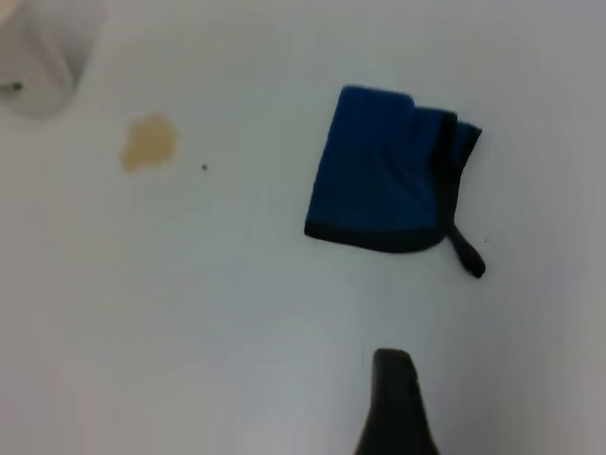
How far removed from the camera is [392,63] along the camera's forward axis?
1.551ft

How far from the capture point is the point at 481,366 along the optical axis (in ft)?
1.26

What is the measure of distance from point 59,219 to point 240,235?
142mm

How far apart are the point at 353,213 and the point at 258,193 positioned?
0.08m

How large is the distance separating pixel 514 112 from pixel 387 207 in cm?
13.0

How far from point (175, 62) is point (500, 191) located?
28.4 cm

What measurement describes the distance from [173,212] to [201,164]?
4.5 centimetres

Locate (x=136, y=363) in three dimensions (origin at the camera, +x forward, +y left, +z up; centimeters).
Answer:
(40.4, 11.2, -9.1)

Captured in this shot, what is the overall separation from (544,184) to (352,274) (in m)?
0.16

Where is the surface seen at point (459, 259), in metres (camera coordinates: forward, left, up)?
(0.410, -0.115, -0.019)

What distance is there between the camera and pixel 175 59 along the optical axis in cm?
49.1

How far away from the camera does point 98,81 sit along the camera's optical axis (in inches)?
19.23

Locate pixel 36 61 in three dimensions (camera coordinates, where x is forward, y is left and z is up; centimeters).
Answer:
(42.1, 18.9, 12.4)

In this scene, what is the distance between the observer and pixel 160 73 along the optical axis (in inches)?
19.18

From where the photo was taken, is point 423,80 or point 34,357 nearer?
point 34,357

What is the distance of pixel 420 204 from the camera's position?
1.363 feet

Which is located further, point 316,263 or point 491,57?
point 491,57

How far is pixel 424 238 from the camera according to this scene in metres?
0.41

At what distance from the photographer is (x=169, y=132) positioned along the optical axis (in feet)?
1.53

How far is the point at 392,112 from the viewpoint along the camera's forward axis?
44.0 cm
